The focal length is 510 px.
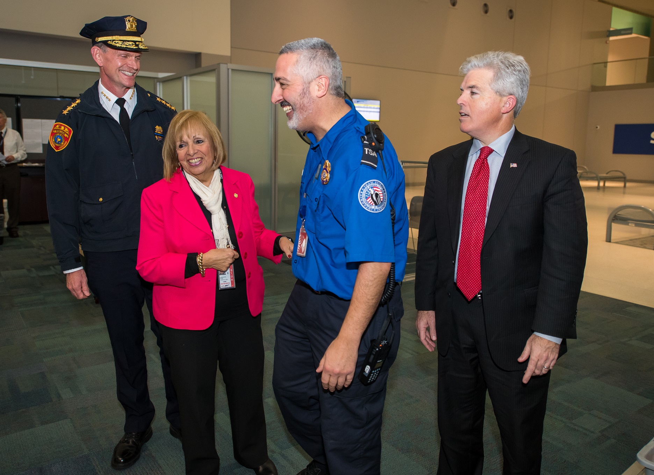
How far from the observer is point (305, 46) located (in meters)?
1.46

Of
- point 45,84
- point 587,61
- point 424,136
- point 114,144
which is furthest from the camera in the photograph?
point 587,61

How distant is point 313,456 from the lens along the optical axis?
6.42 ft

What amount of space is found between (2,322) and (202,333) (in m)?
2.93

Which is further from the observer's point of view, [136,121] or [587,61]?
[587,61]

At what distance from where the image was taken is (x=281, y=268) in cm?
558

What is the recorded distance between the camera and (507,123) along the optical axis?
1.60 metres

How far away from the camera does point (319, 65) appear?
4.78ft

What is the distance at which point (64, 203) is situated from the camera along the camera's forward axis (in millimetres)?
2003

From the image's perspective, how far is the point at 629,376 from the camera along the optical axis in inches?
123

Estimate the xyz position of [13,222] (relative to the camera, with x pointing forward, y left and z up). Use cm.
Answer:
(726, 446, 21)

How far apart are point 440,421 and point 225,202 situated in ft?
3.60

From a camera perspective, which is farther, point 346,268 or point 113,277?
point 113,277

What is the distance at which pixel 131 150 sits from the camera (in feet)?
6.75

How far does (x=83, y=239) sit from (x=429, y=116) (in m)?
12.9

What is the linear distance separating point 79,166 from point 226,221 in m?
0.65

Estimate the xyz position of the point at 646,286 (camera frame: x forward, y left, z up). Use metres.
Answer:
(5.22, -3.22, -0.49)

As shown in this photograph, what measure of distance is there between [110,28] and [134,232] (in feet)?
2.64

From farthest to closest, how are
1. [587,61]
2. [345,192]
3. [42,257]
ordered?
[587,61]
[42,257]
[345,192]

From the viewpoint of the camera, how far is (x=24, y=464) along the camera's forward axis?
2.20m

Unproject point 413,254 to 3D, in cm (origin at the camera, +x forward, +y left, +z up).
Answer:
(609, -102, -21)

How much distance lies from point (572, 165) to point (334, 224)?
715 millimetres

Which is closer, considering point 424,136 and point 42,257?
point 42,257
